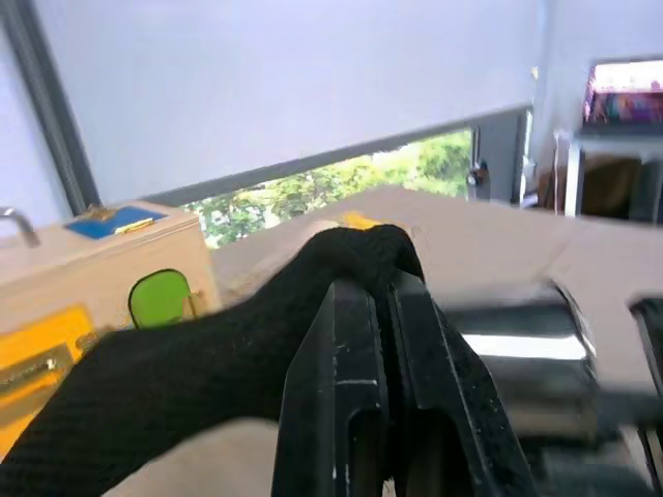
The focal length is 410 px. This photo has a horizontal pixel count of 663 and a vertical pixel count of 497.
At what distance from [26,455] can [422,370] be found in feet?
0.360

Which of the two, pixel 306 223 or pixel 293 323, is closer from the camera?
pixel 293 323

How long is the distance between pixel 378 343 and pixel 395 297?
0.51 inches

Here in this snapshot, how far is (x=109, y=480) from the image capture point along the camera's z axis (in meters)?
0.108

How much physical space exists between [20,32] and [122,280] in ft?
1.609

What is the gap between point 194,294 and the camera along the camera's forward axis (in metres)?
0.315

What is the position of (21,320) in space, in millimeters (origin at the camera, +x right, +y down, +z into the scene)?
(-177, 40, 231)

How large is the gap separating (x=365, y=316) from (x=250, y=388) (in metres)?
0.041

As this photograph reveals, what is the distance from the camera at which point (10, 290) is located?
0.741 feet

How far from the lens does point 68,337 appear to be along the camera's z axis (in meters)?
0.252

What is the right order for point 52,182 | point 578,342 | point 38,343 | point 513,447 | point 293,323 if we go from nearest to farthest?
point 513,447
point 293,323
point 578,342
point 38,343
point 52,182

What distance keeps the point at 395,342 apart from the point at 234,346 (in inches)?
1.86

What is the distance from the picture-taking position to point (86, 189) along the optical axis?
1.807 feet

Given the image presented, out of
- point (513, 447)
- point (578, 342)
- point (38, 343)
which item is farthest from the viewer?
point (38, 343)

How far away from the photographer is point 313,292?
9.4 centimetres

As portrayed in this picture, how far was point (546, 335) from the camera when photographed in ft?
0.430

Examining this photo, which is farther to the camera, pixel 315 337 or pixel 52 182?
pixel 52 182

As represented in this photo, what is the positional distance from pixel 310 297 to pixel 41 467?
0.084m

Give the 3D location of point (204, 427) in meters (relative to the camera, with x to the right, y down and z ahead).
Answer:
(-0.032, 0.045, 0.103)

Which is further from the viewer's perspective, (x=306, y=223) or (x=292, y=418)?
(x=306, y=223)

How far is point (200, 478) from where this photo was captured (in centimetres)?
24.3

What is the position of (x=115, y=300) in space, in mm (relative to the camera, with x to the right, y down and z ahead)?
(-144, 33, 271)

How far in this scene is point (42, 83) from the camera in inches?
21.03
